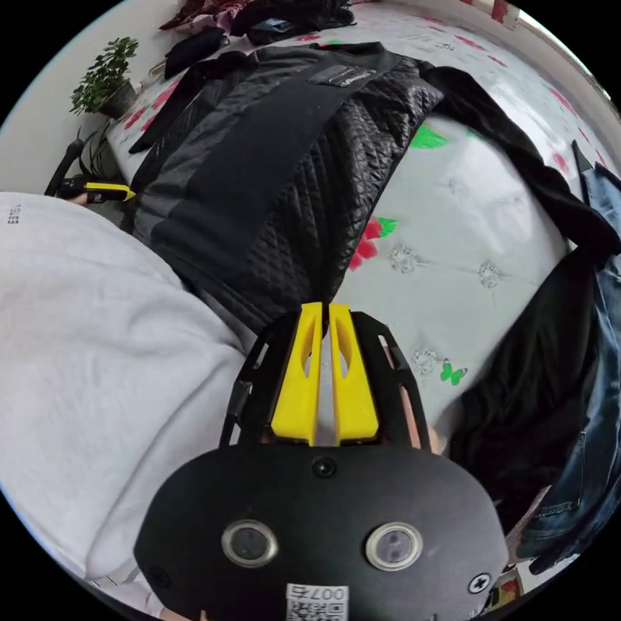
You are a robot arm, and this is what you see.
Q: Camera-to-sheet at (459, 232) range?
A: 24.2cm.
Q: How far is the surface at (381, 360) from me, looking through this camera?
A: 8.0cm.
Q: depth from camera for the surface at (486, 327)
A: 23.7cm.
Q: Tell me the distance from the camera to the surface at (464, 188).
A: 23.5cm.
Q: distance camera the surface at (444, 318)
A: 25.2cm.
